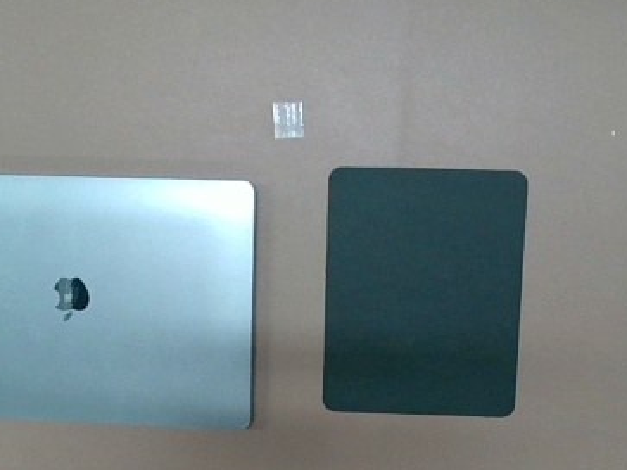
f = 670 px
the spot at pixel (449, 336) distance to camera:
55.8 cm.
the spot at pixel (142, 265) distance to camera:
55.6 cm.
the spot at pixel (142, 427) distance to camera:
57.5 cm.
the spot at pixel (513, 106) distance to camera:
54.6 cm.
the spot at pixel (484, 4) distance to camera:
54.3 cm.
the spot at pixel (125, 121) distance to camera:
56.2 cm.
